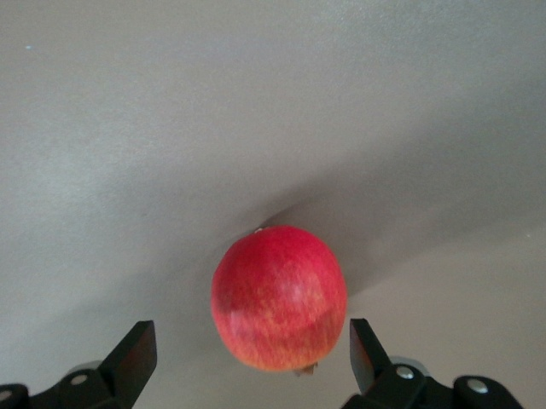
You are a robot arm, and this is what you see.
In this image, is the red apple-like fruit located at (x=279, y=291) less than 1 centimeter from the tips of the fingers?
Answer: no
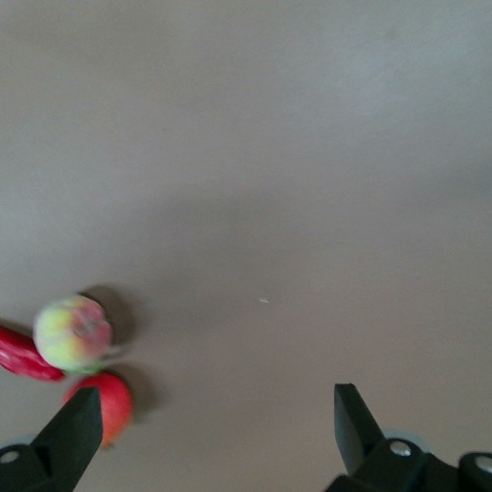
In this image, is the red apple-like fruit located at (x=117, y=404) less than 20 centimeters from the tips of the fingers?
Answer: no
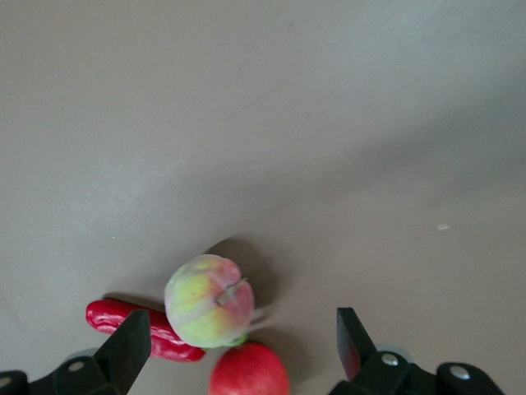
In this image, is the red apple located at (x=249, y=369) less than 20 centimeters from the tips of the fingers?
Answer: yes
